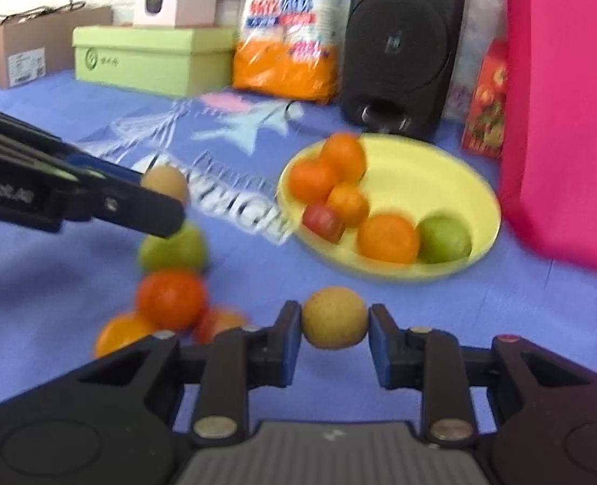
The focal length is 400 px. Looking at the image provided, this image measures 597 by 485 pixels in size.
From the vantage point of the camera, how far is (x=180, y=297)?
0.677 ft

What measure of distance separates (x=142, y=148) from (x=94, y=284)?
0.654 feet

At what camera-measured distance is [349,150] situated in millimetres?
339

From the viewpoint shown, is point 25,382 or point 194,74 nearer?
point 25,382

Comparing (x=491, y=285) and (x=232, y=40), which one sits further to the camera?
(x=232, y=40)

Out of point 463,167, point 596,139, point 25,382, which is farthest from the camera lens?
point 463,167

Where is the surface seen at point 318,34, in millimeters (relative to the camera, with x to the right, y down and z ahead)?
(22, -271, 477)

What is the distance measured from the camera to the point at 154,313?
201 mm

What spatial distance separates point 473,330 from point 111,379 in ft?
0.730

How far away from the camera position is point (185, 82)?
0.502 m

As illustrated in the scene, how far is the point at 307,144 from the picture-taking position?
42.1 cm

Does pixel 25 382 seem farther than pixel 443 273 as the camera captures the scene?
No

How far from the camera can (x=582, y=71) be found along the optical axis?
0.261 m

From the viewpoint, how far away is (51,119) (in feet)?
1.489

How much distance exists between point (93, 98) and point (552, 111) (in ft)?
1.910

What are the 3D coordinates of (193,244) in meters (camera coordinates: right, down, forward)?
(-0.068, 0.002, 0.252)

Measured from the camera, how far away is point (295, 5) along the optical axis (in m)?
0.467

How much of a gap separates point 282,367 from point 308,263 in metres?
0.188

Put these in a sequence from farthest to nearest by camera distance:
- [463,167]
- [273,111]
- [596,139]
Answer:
[273,111] → [463,167] → [596,139]

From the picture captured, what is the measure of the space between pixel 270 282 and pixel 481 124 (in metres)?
0.304

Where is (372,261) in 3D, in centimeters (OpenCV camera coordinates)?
(4.9, 1.3, 26.7)

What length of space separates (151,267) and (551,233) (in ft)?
0.968

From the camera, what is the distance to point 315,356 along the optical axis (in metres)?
0.221
